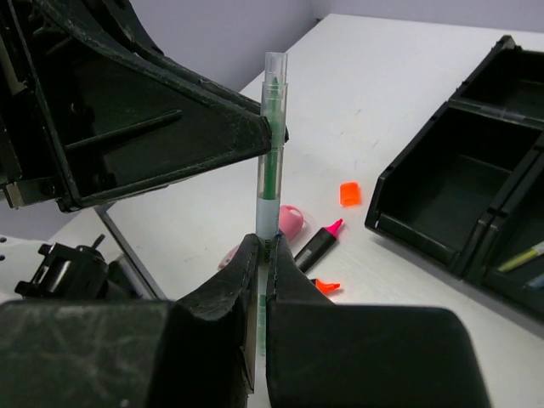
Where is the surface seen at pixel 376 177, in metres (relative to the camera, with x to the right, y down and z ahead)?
(0.138, -0.035, 0.478)

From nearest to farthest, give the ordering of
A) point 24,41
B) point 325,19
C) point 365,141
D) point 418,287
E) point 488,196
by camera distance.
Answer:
point 24,41 → point 418,287 → point 488,196 → point 365,141 → point 325,19

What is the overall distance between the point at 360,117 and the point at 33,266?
50.2 cm

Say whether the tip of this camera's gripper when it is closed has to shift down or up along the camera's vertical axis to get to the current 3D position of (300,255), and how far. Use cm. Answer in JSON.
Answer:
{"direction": "down", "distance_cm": 5.0}

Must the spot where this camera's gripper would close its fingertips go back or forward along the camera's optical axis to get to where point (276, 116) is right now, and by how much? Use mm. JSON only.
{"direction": "back", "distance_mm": 26}

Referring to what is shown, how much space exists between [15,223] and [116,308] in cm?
74.7

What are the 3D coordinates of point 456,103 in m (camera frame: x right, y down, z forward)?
(0.214, -0.119, 0.401)

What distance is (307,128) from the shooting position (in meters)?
0.59

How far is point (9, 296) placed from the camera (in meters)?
0.35

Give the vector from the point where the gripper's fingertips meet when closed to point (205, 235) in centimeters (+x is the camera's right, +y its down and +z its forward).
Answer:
(-11.2, 3.5, 37.9)

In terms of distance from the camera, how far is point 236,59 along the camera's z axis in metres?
0.77

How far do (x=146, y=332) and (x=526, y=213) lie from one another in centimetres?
43.8

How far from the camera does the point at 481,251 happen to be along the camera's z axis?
310 mm

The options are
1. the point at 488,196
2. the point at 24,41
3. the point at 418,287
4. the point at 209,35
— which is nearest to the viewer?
the point at 24,41

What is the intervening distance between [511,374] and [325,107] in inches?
18.44

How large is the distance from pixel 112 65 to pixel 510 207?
334 millimetres

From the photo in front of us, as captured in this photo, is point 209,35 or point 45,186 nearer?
point 45,186

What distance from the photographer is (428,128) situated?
393 millimetres

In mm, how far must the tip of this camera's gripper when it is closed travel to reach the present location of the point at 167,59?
96

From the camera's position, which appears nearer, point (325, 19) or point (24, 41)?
point (24, 41)

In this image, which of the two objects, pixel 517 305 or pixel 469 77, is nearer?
pixel 517 305

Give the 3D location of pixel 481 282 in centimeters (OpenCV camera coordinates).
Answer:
(19.4, 7.8, 31.6)

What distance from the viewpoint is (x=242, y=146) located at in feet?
0.40

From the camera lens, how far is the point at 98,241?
542mm

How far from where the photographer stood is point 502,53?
439 millimetres

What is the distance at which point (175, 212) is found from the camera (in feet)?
1.92

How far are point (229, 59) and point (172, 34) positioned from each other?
0.14 metres
